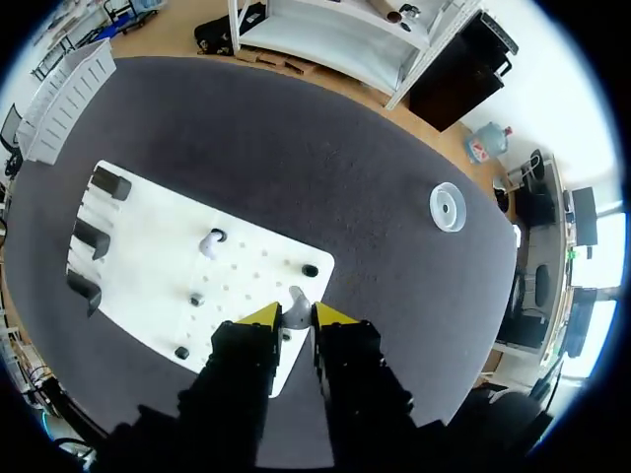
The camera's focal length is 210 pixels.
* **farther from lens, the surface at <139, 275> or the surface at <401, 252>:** The surface at <401, 252>
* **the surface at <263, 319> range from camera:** 0.091 meters
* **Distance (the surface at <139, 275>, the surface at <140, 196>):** 0.077 meters
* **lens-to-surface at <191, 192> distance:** 0.175 meters
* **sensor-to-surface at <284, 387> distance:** 0.166 meters
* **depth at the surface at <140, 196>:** 0.158 meters
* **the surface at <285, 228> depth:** 0.185 meters
